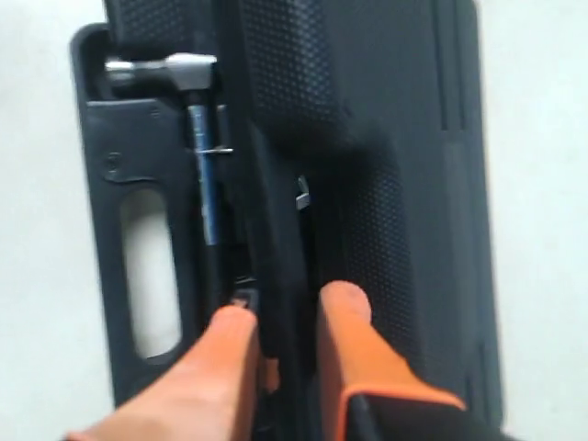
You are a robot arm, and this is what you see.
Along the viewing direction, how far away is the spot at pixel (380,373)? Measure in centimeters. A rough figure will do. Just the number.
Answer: 8
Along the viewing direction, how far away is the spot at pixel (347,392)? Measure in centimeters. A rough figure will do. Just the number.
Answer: 7
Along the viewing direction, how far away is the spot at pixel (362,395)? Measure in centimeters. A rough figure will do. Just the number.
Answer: 7
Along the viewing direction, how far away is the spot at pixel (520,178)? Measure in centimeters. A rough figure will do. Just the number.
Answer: 35
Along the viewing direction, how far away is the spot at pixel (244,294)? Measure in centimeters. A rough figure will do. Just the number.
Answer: 11
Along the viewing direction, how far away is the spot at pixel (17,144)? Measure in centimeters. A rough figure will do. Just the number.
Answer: 25
